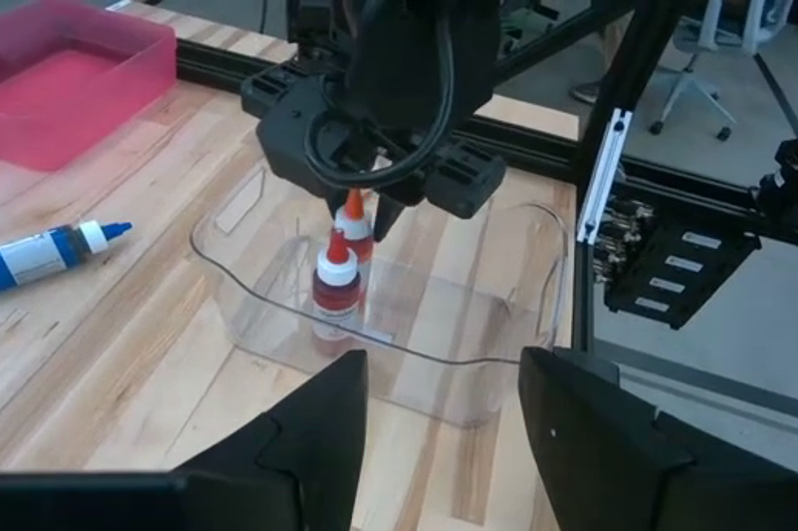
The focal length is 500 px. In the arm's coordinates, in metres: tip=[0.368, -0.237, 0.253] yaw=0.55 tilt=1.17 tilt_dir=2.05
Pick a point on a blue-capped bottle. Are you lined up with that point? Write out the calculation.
Blue-capped bottle: at (8, 264)
Spot straight below the gripper: below the image
Gap right in the image ≈ -0.292 m
Gap up in the image ≈ 0.227 m
Image right, in the arm's axes = (cos(yaw), sin(yaw)) = (cos(0.55), sin(0.55)) = (0.853, 0.523)
Image up, in the arm's axes = (-sin(yaw), cos(yaw)) = (-0.523, 0.853)
Move = gap right × image right + gap up × image up = -0.292 × (0.853, 0.523) + 0.227 × (-0.523, 0.853) = (-0.368, 0.041) m
Target = tip + move = (0.368, -0.237) + (-0.368, 0.041) = (0.000, -0.196) m
Distance to move = √((-0.368)² + 0.041²) = 0.370 m
Lined up (within 0.02 m)? 0.370 ≥ 0.02, so no
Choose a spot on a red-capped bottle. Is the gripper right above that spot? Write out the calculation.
Red-capped bottle: at (334, 277)
Spot straight below the gripper: below the image
Gap right in the image ≈ -0.034 m
Gap up in the image ≈ 0.185 m
Image right, in the arm's axes = (cos(yaw), sin(yaw)) = (cos(0.55), sin(0.55)) = (0.853, 0.523)
Image up, in the arm's axes = (-sin(yaw), cos(yaw)) = (-0.523, 0.853)
Move = gap right × image right + gap up × image up = -0.034 × (0.853, 0.523) + 0.185 × (-0.523, 0.853) = (-0.126, 0.140) m
Target = tip + move = (0.368, -0.237) + (-0.126, 0.140) = (0.242, -0.097) m
Distance to move = √((-0.126)² + 0.140²) = 0.188 m
Lined up (within 0.02 m)? 0.188 ≥ 0.02, so no
